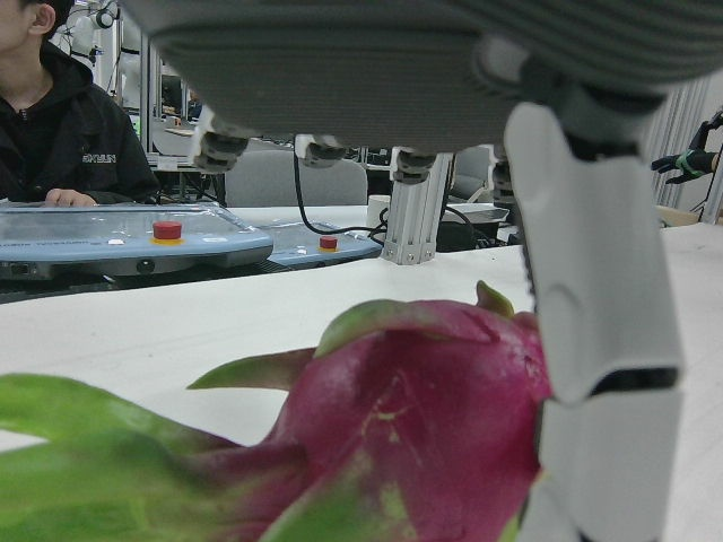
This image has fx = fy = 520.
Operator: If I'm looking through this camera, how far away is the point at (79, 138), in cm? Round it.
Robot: 103
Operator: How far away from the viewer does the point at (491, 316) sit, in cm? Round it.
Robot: 15
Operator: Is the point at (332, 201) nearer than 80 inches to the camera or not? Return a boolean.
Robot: True
